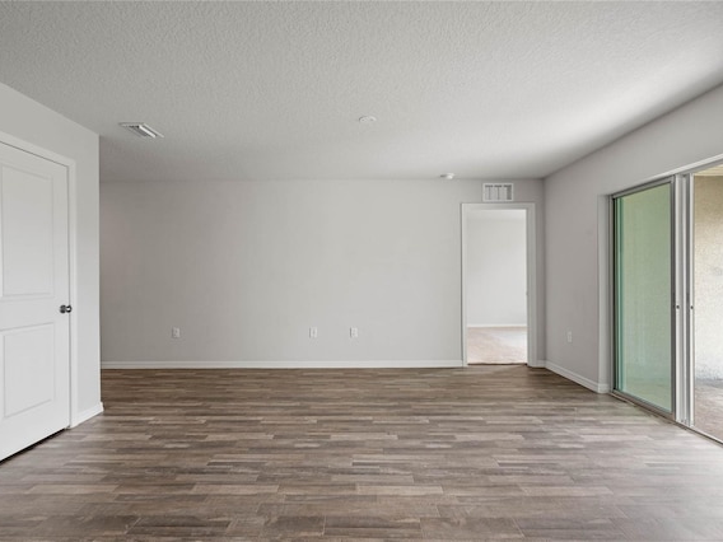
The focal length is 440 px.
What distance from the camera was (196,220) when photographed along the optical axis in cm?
595

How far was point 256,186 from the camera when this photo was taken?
5971mm

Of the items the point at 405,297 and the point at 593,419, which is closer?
the point at 593,419

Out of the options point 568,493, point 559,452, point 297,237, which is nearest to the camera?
point 568,493

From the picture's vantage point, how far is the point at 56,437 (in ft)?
10.9

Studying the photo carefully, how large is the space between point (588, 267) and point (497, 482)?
3.11 m

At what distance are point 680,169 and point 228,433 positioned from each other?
4.10 m

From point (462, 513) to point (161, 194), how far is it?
5.45 m

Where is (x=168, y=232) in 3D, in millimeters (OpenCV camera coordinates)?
(-2652, -533, 5951)

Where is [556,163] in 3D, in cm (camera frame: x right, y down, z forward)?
(229, -126, 523)

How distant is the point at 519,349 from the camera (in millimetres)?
7481

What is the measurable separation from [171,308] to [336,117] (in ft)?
12.5

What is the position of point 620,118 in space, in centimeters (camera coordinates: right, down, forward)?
(212, -125, 367)

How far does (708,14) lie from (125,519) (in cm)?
384

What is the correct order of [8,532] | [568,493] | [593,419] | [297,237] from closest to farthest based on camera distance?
[8,532] → [568,493] → [593,419] → [297,237]

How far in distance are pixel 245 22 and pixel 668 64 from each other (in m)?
2.50

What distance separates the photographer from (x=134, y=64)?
8.66ft

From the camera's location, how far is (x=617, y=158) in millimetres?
4310

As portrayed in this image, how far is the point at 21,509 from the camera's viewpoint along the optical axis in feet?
7.47

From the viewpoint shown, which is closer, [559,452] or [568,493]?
[568,493]

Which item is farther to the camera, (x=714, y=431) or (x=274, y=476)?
(x=714, y=431)

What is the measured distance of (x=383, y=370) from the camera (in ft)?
18.8

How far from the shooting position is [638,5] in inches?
84.6
